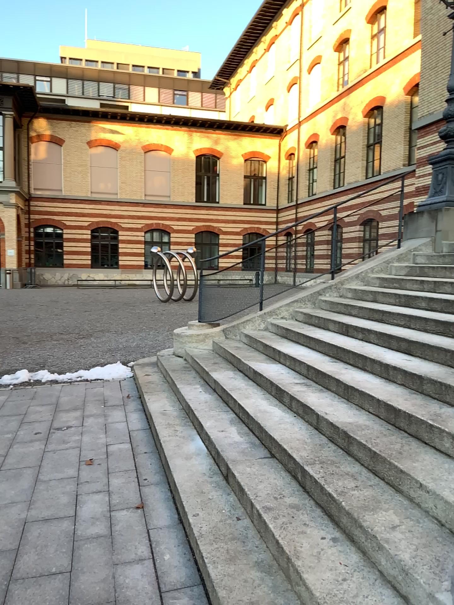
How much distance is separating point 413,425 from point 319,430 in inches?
28.1

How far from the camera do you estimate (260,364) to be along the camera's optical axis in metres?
4.95

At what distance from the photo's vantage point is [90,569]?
2.64m

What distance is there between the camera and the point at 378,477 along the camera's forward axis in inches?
106

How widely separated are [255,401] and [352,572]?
6.77 ft

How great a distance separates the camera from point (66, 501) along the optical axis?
3.38m

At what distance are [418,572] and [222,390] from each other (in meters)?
3.10

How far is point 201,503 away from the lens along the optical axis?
3.03 metres

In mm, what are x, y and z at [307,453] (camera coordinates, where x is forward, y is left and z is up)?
(3027, -490, -952)

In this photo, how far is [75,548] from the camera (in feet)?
9.28

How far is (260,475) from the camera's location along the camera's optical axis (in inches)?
121

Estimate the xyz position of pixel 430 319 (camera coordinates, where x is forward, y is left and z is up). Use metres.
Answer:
(4.38, -1.78, -0.20)

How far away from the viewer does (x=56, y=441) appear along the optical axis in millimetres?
4441

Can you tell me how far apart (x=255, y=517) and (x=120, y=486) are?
1250 mm

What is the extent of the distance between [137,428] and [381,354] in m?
2.32

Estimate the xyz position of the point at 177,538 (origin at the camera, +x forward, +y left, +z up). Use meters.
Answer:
(2.89, 0.28, -1.40)

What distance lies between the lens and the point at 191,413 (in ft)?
15.1
